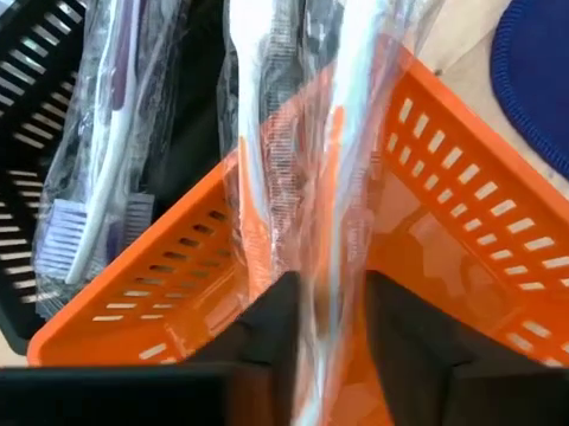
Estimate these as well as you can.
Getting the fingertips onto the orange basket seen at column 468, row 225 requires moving 53 millimeters right, 5 millimeters up and 32 millimeters forward.
